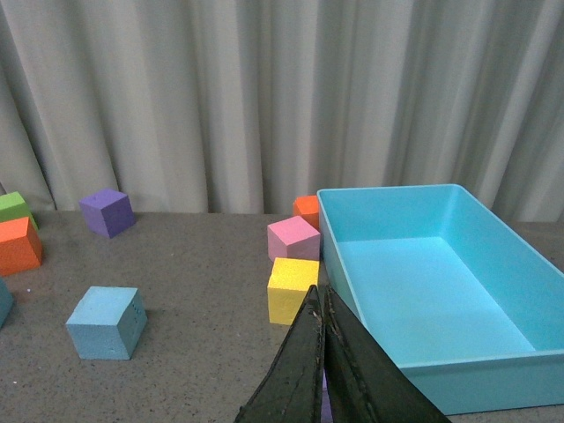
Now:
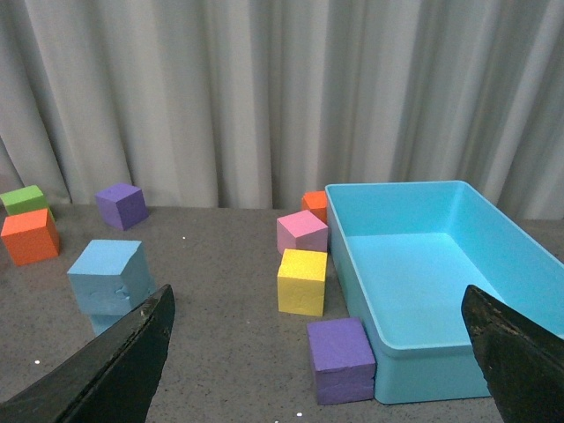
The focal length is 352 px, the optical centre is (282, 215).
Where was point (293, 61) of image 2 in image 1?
[283, 62]
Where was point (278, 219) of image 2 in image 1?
[269, 226]
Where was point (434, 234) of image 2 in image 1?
[429, 239]
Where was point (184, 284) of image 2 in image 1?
[172, 294]
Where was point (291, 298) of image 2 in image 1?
[282, 309]
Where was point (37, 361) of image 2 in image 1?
[14, 382]
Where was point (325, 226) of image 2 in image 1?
[317, 233]
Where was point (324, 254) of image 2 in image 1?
[316, 262]
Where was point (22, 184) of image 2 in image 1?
[3, 191]
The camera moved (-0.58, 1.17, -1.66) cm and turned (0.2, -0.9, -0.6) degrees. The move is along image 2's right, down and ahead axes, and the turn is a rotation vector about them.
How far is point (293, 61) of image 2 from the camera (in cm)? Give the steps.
Match in image 1: (283, 62)
Lens distortion: small
Without the rotation = (283, 62) rotated by (-0.2, 0.9, 0.6) degrees = (290, 63)
Shift in x = 290 - 293 = -3 px, too small to triangulate
Estimated depth ≈ 61.3 cm
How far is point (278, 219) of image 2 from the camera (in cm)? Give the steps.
Match in image 1: (269, 226)
Lens distortion: small
Without the rotation = (269, 226) rotated by (-0.2, 0.9, 0.6) degrees = (274, 227)
Shift in y = 227 - 219 = 8 px, too small to triangulate
Estimated depth ≈ 55.9 cm
